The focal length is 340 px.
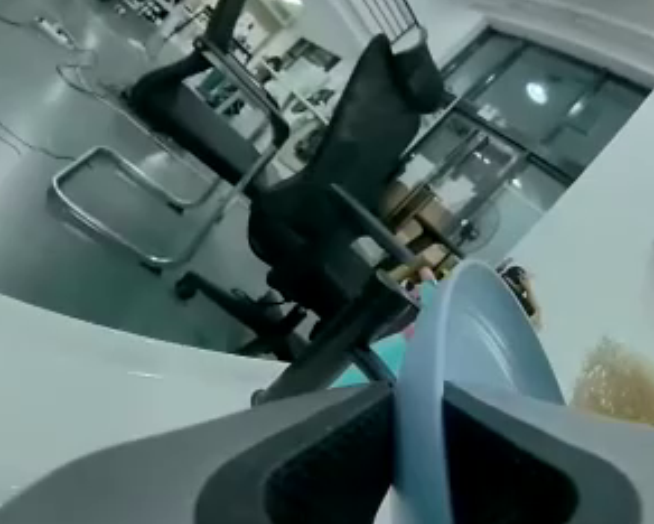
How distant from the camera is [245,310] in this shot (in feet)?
3.334

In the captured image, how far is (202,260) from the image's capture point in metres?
1.370

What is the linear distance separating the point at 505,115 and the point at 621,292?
2.818 meters

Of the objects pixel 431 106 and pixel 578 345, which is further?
pixel 578 345

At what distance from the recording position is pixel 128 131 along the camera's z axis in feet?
5.214

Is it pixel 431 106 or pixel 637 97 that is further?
pixel 637 97

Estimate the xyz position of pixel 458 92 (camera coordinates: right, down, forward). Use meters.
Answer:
(1.911, -2.566, 4.439)

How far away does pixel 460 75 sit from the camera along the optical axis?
4.493m

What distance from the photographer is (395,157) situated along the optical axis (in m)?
1.142

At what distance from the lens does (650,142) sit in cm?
244.7

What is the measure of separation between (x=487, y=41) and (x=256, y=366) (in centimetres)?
603.3

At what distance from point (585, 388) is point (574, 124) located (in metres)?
4.689

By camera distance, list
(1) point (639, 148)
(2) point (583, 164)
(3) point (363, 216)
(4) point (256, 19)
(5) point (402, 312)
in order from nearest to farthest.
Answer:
(5) point (402, 312), (3) point (363, 216), (1) point (639, 148), (2) point (583, 164), (4) point (256, 19)

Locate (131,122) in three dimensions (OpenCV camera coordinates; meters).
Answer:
(-1.071, -0.699, 1.667)

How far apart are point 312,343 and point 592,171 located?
391.0 centimetres

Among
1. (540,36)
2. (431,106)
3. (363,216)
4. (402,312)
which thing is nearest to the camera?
(402,312)

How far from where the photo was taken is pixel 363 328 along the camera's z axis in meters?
0.288

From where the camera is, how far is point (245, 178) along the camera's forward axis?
38.31 inches

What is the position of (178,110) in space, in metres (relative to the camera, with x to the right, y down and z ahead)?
(-0.442, -0.415, 0.912)

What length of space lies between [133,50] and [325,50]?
4179 mm

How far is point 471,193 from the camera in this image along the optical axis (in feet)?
12.964

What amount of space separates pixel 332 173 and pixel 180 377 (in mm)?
730

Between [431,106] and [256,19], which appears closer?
[431,106]
